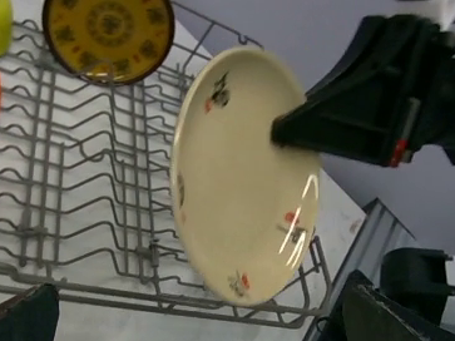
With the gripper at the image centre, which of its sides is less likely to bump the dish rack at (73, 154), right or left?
right

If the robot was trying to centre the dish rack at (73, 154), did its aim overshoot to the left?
no

